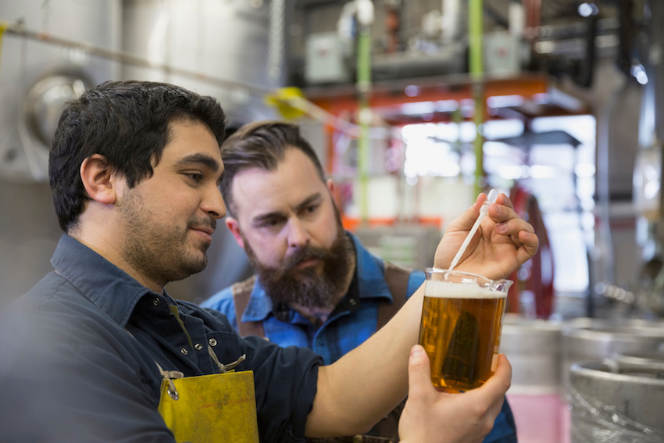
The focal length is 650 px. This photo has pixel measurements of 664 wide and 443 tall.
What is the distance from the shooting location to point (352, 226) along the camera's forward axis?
16.1 feet

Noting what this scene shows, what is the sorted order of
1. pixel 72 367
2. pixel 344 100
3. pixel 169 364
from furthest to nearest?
pixel 344 100 > pixel 169 364 > pixel 72 367

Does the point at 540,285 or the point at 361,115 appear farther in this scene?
the point at 361,115

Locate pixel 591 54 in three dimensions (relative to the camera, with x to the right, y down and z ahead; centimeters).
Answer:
(196, -126, 493)

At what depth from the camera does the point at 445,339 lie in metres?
0.88

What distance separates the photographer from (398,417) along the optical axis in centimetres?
142

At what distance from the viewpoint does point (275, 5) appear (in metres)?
5.10

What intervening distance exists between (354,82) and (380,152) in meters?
1.85

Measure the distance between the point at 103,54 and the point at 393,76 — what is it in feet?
10.4

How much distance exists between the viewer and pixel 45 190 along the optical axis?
8.95 feet

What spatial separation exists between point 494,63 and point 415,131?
190 cm

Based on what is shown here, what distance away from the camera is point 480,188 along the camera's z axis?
4.74 m

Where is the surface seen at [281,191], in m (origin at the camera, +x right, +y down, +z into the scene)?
(-0.12, -0.07, 1.57)

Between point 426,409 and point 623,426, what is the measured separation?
0.88 meters

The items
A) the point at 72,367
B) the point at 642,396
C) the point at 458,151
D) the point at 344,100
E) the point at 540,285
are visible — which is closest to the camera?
the point at 72,367

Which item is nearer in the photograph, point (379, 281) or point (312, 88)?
point (379, 281)

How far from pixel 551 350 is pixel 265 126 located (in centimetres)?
144

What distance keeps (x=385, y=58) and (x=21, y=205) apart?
4.17 metres

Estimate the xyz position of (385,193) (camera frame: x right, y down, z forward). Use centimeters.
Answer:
(42, -22, 512)

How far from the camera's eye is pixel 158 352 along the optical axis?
982mm

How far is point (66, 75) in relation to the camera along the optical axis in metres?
3.48

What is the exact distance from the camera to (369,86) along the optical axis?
603 centimetres

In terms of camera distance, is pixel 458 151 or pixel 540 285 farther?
pixel 458 151
